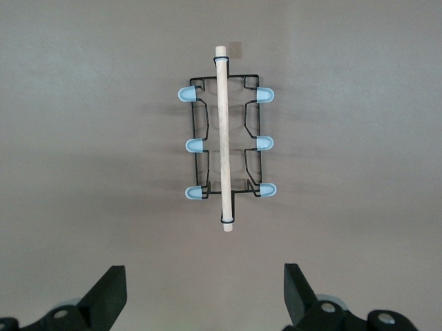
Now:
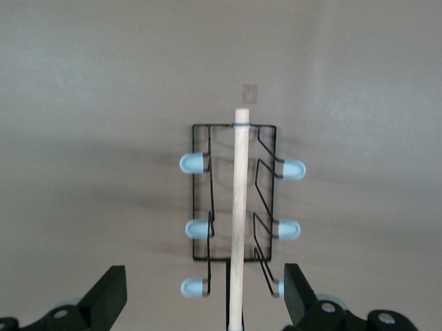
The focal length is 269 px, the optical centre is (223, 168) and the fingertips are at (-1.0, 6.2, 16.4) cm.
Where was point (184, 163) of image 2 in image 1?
[181, 94]
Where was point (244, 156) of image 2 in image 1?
[223, 81]
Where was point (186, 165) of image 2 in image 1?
[183, 96]
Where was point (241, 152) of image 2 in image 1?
[221, 79]
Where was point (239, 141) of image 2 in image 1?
[219, 71]
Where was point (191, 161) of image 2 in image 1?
[186, 92]
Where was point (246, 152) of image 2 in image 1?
[225, 79]
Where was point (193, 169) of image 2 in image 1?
[189, 99]
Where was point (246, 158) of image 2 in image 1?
[226, 84]
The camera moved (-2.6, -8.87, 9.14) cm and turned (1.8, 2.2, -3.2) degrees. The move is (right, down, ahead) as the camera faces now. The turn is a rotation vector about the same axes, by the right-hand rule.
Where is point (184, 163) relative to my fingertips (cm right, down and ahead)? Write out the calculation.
Same point in image 1: (181, 94)
Lens distortion: small
Corrected for the turn = (181, 94) rotated by (-1.8, -2.2, 3.2) degrees = (175, 100)
Parallax in y = 100 - 163 = -63 px
Pixels from centre = 100 - 168 = -68 px
Depth = (focal length × move down - pixels from centre × move ahead) / parallax = (269 × (-8.87) - (-68) × 9.14) / (-63) = (-2386.03 - (-621.52)) / (-63) = -1764.51 / (-63) = 28.0 cm
Right of the camera = (x - centre x) × depth / focal length = (184 - 223) × 28.0 / 269 = -4.1 cm
Down from the camera = (y - centre y) × depth / focal length = (163 - 168) × 28.0 / 269 = -0.5 cm
Offset = (right, down, depth) - fingertips = (-4.1, -0.5, 28.0) - (-1.0, 6.2, 16.4) = (-3.1, -6.7, 11.6) cm
Between the fingers? no
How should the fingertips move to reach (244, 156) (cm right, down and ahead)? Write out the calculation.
Same point in image 1: (223, 81)
Lens distortion: small
Corrected for the turn = (223, 81) rotated by (-1.8, -2.2, 3.2) degrees = (217, 90)
Parallax in y = 90 - 156 = -66 px
Pixels from centre = 90 - 168 = -78 px
Depth = (focal length × move down - pixels from centre × move ahead) / parallax = (269 × (-8.87) - (-78) × 9.14) / (-66) = (-2386.03 - (-712.92)) / (-66) = -1673.11 / (-66) = 25.4 cm
Right of the camera = (x - centre x) × depth / focal length = (244 - 223) × 25.4 / 269 = 2.0 cm
Down from the camera = (y - centre y) × depth / focal length = (156 - 168) × 25.4 / 269 = -1.1 cm
Offset = (right, down, depth) - fingertips = (2.0, -1.1, 25.4) - (-1.0, 6.2, 16.4) = (3.0, -7.3, 9.0) cm
Between the fingers? no
